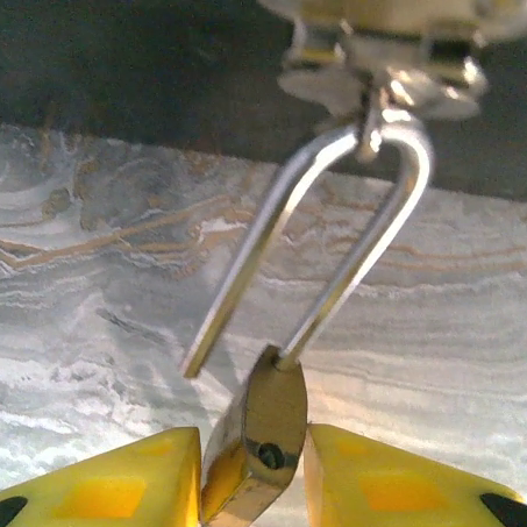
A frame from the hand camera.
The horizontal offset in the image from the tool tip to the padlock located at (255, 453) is 1mm to the right.
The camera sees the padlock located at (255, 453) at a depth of 78mm.
